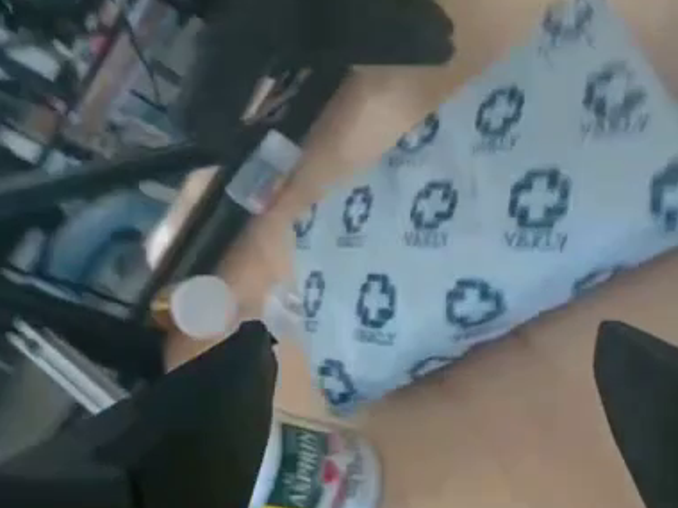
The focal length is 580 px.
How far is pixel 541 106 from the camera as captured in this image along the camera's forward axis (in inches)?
8.25

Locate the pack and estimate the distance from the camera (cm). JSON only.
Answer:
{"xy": [512, 254], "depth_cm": 20.4}

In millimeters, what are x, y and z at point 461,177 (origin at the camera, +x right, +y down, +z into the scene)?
(49, -31, 229)

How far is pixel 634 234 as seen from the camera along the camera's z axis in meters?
0.176

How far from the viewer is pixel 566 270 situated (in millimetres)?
191

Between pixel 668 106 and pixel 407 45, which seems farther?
pixel 407 45

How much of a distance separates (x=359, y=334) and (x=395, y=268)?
3.3 centimetres

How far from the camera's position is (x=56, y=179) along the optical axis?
43.2cm

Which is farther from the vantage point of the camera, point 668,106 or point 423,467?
point 423,467

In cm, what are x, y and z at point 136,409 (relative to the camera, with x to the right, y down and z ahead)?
(-2.4, 1.8, 7.1)

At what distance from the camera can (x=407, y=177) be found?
25.1cm

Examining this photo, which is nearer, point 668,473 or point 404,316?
point 668,473

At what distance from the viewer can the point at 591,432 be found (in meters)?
0.192

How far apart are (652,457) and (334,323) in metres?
0.184

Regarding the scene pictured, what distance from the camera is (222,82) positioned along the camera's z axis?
19.5 cm

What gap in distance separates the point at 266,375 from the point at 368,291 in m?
0.159

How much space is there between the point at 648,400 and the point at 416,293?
147mm

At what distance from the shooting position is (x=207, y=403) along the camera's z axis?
73 millimetres
